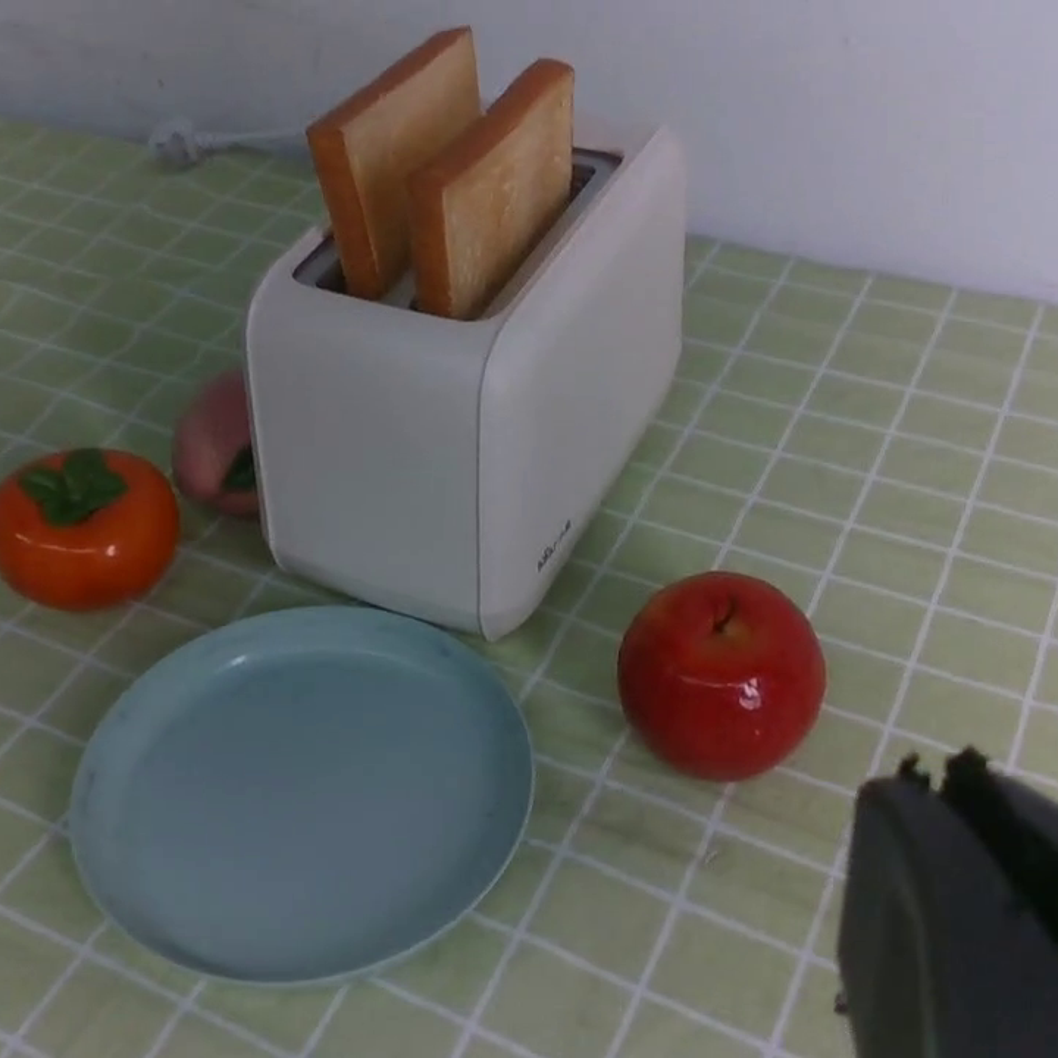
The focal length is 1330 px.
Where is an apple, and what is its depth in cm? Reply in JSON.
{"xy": [722, 656], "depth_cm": 50.6}
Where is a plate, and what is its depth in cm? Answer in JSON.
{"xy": [304, 781], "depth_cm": 55.5}
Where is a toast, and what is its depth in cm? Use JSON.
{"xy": [487, 196], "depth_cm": 50.8}
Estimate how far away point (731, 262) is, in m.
0.844
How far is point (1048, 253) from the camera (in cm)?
76.1
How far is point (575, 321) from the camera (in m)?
0.529
